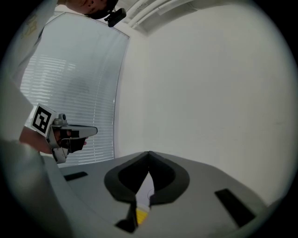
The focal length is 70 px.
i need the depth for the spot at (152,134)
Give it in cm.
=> 62
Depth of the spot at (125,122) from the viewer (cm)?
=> 59
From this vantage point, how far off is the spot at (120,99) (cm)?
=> 56
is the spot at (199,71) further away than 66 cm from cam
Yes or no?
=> No
